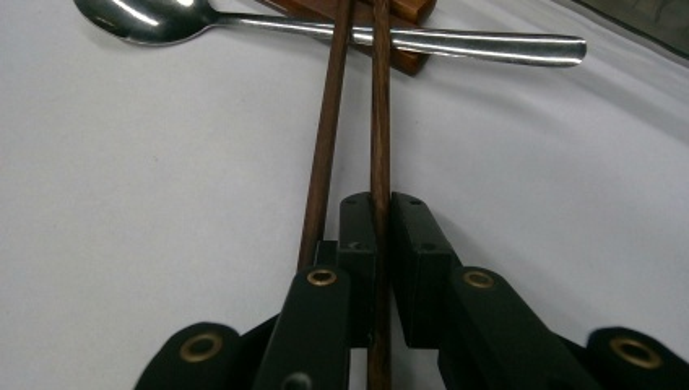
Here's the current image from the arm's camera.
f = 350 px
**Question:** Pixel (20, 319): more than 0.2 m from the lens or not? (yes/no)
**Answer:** No

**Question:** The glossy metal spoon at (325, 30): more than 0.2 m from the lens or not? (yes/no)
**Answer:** No

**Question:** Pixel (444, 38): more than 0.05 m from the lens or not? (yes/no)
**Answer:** Yes

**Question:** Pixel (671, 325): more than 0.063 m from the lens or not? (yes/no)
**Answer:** Yes

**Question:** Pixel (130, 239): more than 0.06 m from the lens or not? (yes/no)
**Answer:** Yes

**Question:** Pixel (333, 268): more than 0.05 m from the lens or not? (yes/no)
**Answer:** Yes

